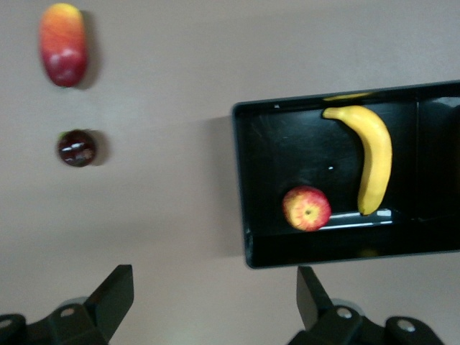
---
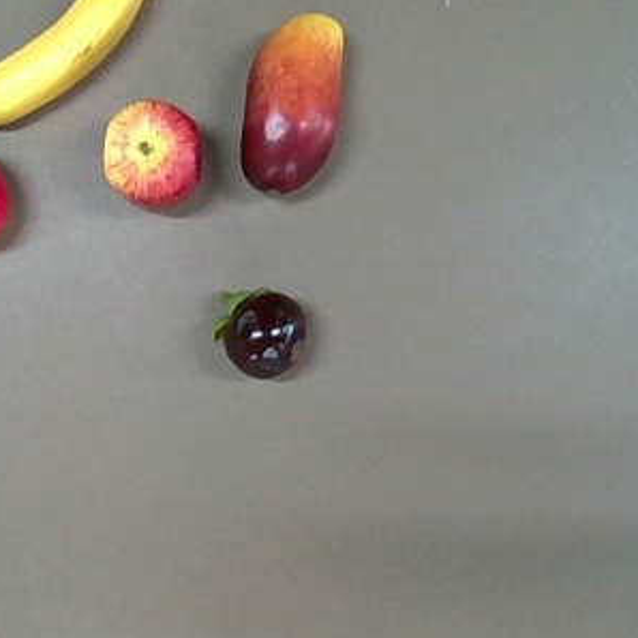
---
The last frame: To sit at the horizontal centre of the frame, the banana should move right.
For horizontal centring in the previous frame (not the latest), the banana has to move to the left.
